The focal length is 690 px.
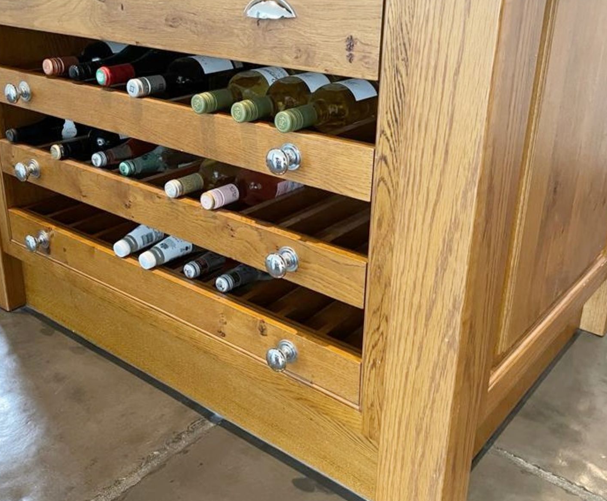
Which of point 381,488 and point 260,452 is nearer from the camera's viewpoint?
point 381,488

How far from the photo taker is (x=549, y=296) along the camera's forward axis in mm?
1148

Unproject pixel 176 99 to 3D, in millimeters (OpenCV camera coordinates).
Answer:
(-206, -245, 1102)

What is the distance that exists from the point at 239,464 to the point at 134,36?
0.70 m

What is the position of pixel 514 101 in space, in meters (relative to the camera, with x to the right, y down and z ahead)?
(0.24, -0.17, 0.77)

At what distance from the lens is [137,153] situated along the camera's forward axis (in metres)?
1.33

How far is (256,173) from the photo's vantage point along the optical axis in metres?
1.20

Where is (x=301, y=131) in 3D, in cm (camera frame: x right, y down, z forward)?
(0, -16, 90)

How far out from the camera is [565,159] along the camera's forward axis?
102 cm

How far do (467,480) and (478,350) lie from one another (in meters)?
0.22

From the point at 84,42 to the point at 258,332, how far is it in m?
0.85

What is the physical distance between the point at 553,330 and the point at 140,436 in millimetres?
736

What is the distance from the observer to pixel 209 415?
127cm

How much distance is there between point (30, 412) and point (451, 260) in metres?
0.86

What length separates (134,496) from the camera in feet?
3.56

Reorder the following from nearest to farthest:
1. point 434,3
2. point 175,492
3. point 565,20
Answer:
1. point 434,3
2. point 565,20
3. point 175,492

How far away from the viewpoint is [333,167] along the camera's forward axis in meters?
0.87

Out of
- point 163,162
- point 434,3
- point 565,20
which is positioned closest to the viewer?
point 434,3

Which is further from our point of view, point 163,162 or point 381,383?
point 163,162

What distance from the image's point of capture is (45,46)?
1.44 metres

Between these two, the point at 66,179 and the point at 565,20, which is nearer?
the point at 565,20

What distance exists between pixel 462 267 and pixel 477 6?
29 centimetres

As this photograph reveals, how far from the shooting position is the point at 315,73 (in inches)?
41.2
